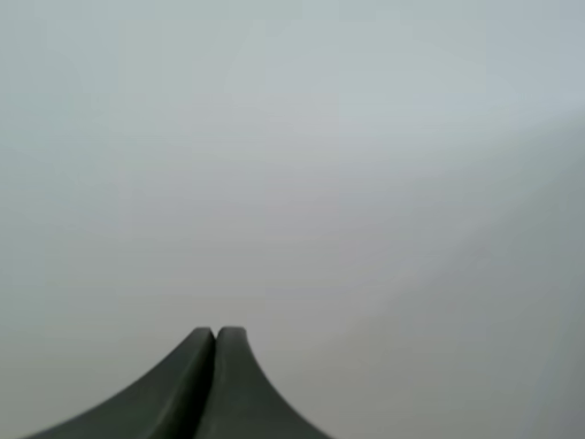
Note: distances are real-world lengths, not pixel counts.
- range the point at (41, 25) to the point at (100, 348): 39 centimetres
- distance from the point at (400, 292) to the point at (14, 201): 45 centimetres
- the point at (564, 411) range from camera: 49 centimetres
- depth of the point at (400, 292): 49 centimetres
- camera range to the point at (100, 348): 48 centimetres
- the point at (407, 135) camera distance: 51 centimetres
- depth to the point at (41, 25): 52 centimetres
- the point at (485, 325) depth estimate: 49 centimetres
